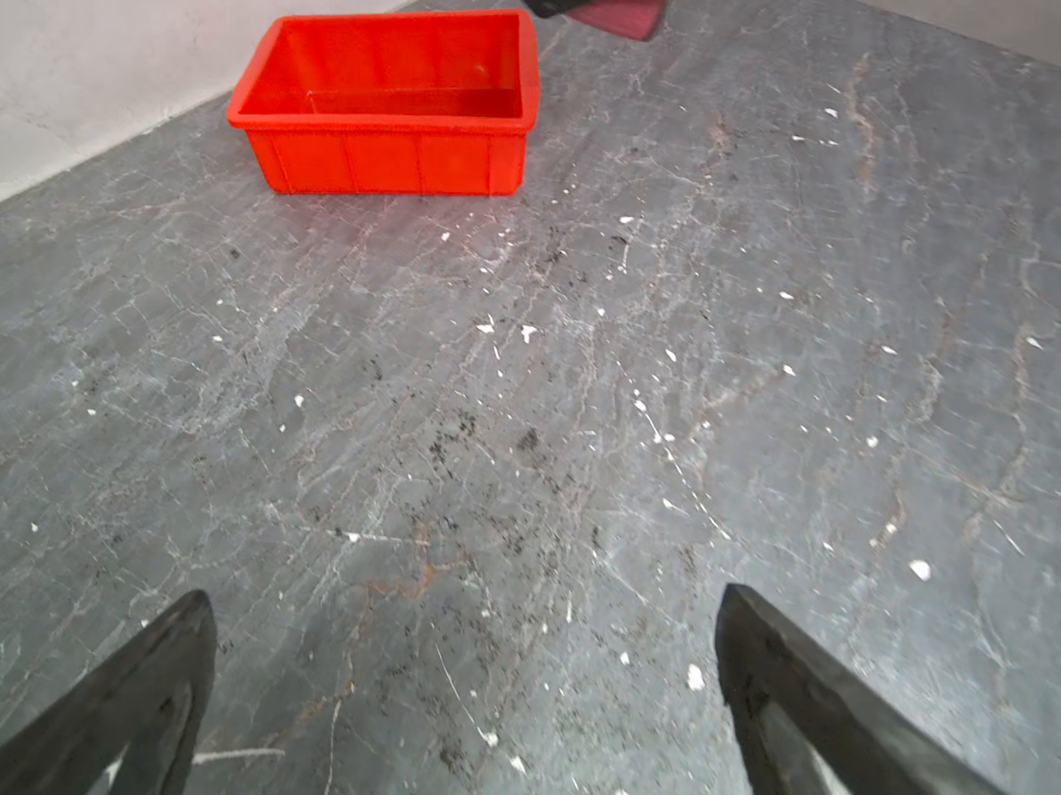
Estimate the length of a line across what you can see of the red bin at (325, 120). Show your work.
Actual size ~ 20.1 cm
Edges: (230, 102), (538, 102)
Size in the image = 538 - 230 = 308 px
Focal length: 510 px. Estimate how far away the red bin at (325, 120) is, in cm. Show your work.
Distance from the camera = focal length * actual size / size in the image = 510 * 20.1 / 308 = 33.3 cm
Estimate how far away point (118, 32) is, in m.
0.399
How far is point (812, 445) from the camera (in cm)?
25.6
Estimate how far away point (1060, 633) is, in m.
0.208
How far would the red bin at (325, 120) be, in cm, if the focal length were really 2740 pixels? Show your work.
Distance from the camera = focal length * actual size / size in the image = 2740 * 20.1 / 308 = 178.8 cm
